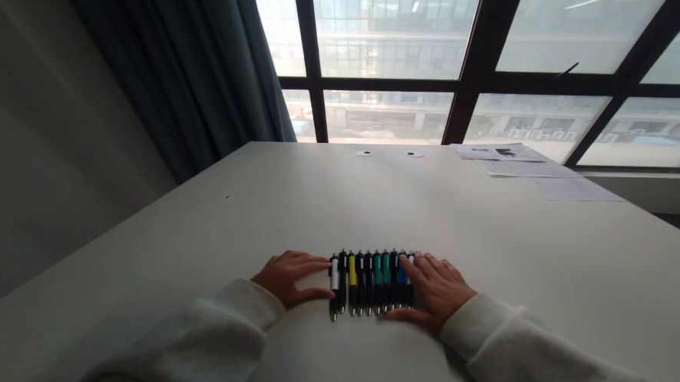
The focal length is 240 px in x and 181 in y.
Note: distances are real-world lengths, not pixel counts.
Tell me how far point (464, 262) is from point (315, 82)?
132.9 cm

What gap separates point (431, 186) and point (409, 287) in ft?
1.385

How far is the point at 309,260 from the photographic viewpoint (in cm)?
37.7

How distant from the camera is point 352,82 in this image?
4.113 feet

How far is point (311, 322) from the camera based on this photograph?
0.322 metres

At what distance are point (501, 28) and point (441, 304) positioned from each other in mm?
1532

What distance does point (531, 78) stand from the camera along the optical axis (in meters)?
1.206

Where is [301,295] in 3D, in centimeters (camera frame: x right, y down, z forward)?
(-5.2, 19.9, 34.2)

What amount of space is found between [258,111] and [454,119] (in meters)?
1.064

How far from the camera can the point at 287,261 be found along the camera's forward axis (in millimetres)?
367

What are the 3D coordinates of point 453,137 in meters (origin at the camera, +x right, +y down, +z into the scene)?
(0.690, -0.427, 1.387)

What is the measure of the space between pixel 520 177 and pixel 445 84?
2.895ft

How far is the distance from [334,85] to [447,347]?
1429 mm

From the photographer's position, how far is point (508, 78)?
46.91 inches

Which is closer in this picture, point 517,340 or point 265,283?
point 517,340

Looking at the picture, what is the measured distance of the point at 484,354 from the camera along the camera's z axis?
0.224 m

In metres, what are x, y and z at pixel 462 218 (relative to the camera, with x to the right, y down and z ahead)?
(0.286, 0.085, 0.519)

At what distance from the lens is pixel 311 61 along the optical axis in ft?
4.129

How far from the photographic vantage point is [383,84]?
1.252m
